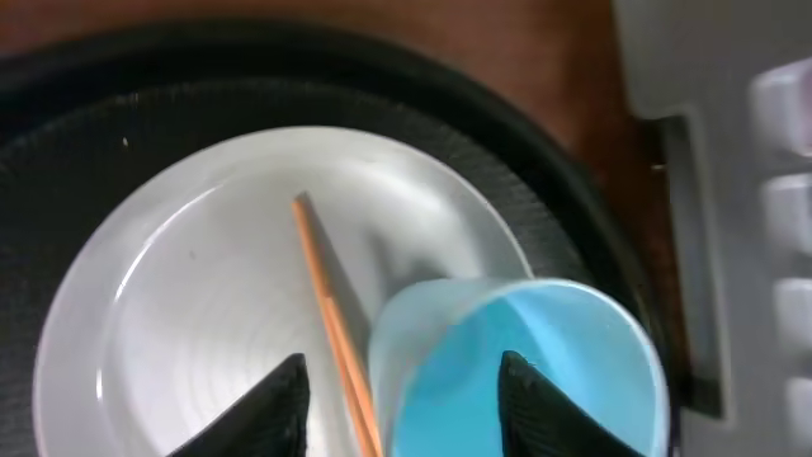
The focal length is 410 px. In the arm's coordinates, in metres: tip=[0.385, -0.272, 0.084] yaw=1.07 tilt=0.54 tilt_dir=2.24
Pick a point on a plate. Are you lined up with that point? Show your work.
Plate: at (192, 292)
Spot straight below the gripper: (359, 315)
Gap right in the image ~ -0.066 m
Gap up in the image ~ 0.011 m
Image right, in the arm's axes = (cos(yaw), sin(yaw)) = (cos(1.07), sin(1.07)) = (0.480, 0.877)
Image up, in the arm's axes = (-sin(yaw), cos(yaw)) = (-0.877, 0.480)
Move = gap right * image right + gap up * image up = -0.066 * (0.480, 0.877) + 0.011 * (-0.877, 0.480) = (-0.041, -0.053) m
New position = tip + move = (0.385, -0.272) + (-0.041, -0.053) = (0.344, -0.325) m
Length of the move = sqrt((-0.041)**2 + (-0.053)**2) = 0.067 m
Lined up (within 0.02 m)? 0.067 >= 0.02, so no
